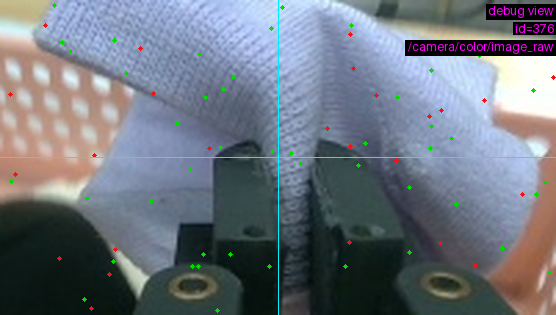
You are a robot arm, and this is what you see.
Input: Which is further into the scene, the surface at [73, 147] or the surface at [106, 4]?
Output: The surface at [73, 147]
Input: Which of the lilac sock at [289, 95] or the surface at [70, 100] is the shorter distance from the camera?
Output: The lilac sock at [289, 95]
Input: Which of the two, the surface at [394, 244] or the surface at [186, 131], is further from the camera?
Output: The surface at [186, 131]
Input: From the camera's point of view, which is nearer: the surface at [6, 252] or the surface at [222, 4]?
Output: The surface at [222, 4]
